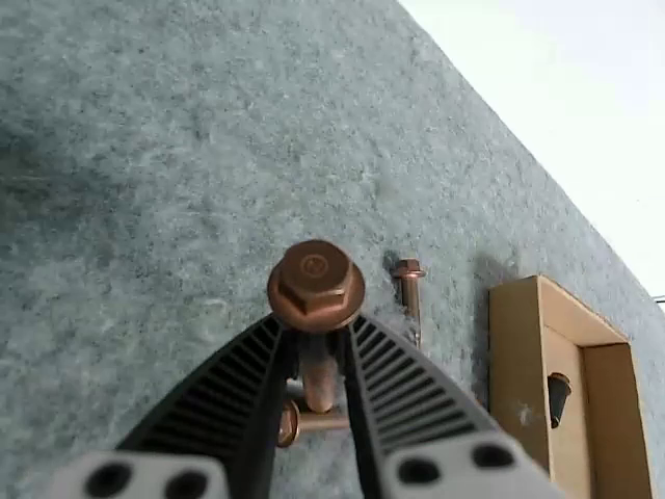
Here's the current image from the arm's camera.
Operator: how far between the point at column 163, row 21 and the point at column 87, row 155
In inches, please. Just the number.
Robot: 3.4
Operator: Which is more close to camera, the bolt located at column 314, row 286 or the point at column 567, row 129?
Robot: bolt located at column 314, row 286
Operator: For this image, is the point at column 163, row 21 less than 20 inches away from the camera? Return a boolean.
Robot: True
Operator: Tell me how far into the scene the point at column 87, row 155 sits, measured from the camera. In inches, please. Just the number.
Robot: 7.1
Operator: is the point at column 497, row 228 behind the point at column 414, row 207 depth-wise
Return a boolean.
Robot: True
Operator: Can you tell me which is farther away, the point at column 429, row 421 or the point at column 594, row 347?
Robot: point at column 594, row 347
